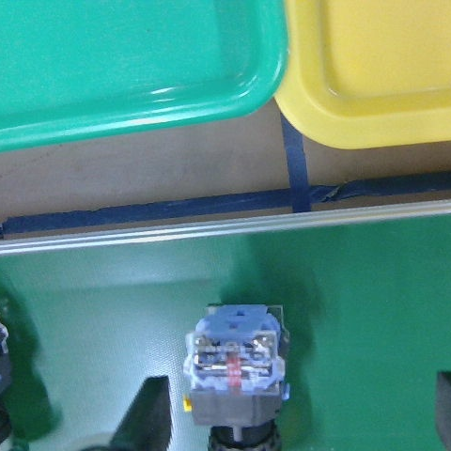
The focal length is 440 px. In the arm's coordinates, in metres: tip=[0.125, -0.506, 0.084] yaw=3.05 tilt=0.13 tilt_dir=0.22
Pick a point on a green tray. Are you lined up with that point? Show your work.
Green tray: pixel (66, 70)
Where the gripper would land: (302, 359)
Error right in the picture ≈ -0.123 m
Error up in the picture ≈ 0.130 m
Picture right, in the arm's axes = (cos(yaw), sin(yaw)) = (cos(3.05), sin(3.05)) = (-0.996, 0.091)
Picture up, in the arm's axes = (-sin(yaw), cos(yaw)) = (-0.091, -0.996)
Move = error right * picture right + error up * picture up = -0.123 * (-0.996, 0.091) + 0.130 * (-0.091, -0.996) = (0.111, -0.141) m
Target = tip + move = (0.125, -0.506) + (0.111, -0.141) = (0.236, -0.647) m
Length of the move = sqrt(0.111^2 + (-0.141)^2) = 0.179 m
Lined up (within 0.02 m)? 0.179 >= 0.02, so no
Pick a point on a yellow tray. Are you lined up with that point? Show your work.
Yellow tray: pixel (385, 72)
Where the gripper would land: (302, 359)
Error right in the picture ≈ 0.039 m
Error up in the picture ≈ 0.122 m
Picture right, in the arm's axes = (cos(yaw), sin(yaw)) = (cos(3.05), sin(3.05)) = (-0.996, 0.091)
Picture up, in the arm's axes = (-sin(yaw), cos(yaw)) = (-0.091, -0.996)
Move = error right * picture right + error up * picture up = 0.039 * (-0.996, 0.091) + 0.122 * (-0.091, -0.996) = (-0.050, -0.118) m
Target = tip + move = (0.125, -0.506) + (-0.050, -0.118) = (0.075, -0.624) m
Length of the move = sqrt((-0.050)^2 + (-0.118)^2) = 0.128 m
Lined up (within 0.02 m)? 0.128 >= 0.02, so no
